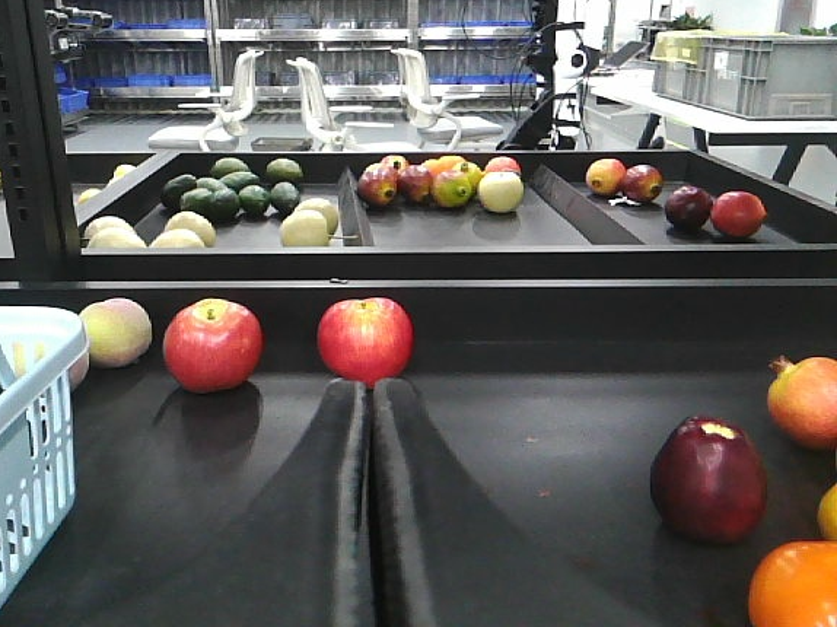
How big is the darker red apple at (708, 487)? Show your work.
True size: about 8.4 cm
Edges: (708, 417), (708, 541)
Apparent size = 541 - 417 = 124 px
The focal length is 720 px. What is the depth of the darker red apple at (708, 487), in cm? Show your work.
Depth = focal length * true size / apparent size = 720 * 8.4 / 124 = 48.8 cm
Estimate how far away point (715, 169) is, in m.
1.47
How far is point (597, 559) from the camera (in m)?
0.51
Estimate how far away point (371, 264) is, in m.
0.94
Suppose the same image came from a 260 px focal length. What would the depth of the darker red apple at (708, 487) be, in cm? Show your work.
Depth = focal length * true size / apparent size = 260 * 8.4 / 124 = 17.6 cm
